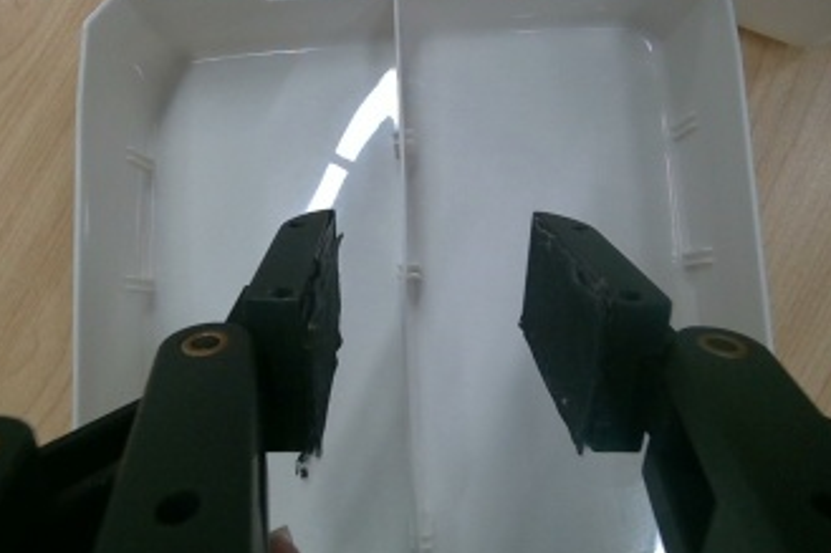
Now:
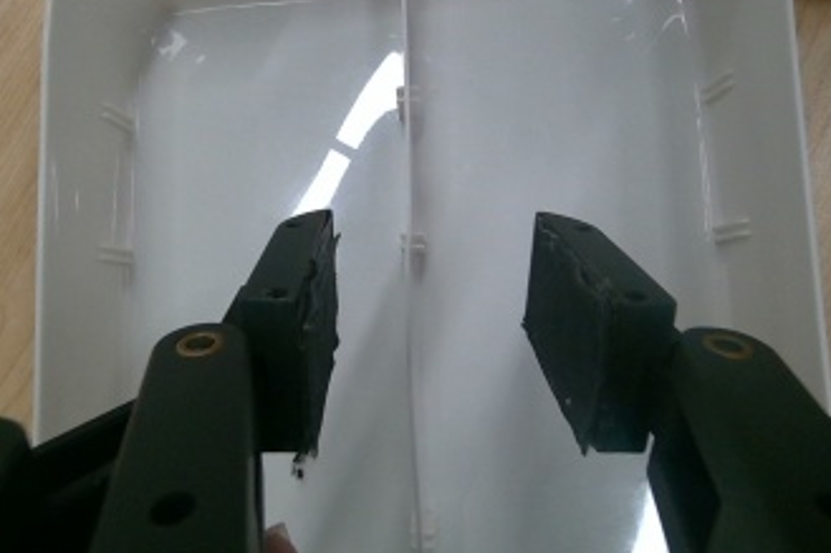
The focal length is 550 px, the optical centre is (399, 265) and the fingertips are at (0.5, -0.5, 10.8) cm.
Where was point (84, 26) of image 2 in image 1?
[110, 77]
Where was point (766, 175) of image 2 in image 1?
[728, 207]
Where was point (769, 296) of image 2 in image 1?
[732, 317]
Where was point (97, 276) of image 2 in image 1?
[123, 304]
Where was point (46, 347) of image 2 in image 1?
[79, 370]
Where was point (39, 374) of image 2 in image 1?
[76, 396]
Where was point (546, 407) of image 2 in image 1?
[543, 407]
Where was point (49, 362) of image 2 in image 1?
[82, 383]
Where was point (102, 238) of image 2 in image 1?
[127, 269]
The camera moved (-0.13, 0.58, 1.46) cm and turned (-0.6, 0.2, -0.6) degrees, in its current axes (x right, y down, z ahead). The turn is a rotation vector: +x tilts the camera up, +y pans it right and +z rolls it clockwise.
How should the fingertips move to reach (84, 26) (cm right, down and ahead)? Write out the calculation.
Match in image 1: (110, 77)
Lens distortion: small
Corrected for the turn = (110, 77) rotated by (0.6, -0.2, 0.6) degrees = (109, 67)
Disparity in y = 67 - 26 = 41 px
Pixels from centre = 67 - 265 = -198 px
Depth = (focal length · move down - pixels from centre · move ahead) / disparity = (550 · 0.58 - (-198) · 1.46) / 41 = (319 - (-289.08)) / 41 = 608.08 / 41 = 14.8 cm
Right of the camera = (x - centre x) · depth / focal length = (84 - 399) · 14.8 / 550 = -8.5 cm
Down from the camera = (y - centre y) · depth / focal length = (26 - 265) · 14.8 / 550 = -6.4 cm
Offset = (right, down, depth) - fingertips = (-8.5, -6.4, 14.8) - (0.5, -0.5, 10.8) = (-9.0, -5.9, 4.0) cm
Between the fingers? no
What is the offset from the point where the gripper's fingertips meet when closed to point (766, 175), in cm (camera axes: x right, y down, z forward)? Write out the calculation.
Match in image 1: (728, 207)
Lens distortion: small
Corrected for the turn = (728, 207) rotated by (0.6, -0.2, 0.6) degrees = (726, 205)
Disparity in x = 726 - 766 = -40 px
Pixels from centre = 726 - 399 = 327 px
Depth = (focal length · move right - pixels from centre · move ahead) / disparity = (550 · (-0.13) - 327 · 1.46) / (-40) = (-71.5 - 477.42) / (-40) = -548.92 / (-40) = 13.7 cm
Right of the camera = (x - centre x) · depth / focal length = (766 - 399) · 13.7 / 550 = 9.1 cm
Down from the camera = (y - centre y) · depth / focal length = (175 - 265) · 13.7 / 550 = -2.2 cm
Offset = (right, down, depth) - fingertips = (9.1, -2.2, 13.7) - (0.5, -0.5, 10.8) = (8.6, -1.7, 2.9) cm
Between the fingers? no
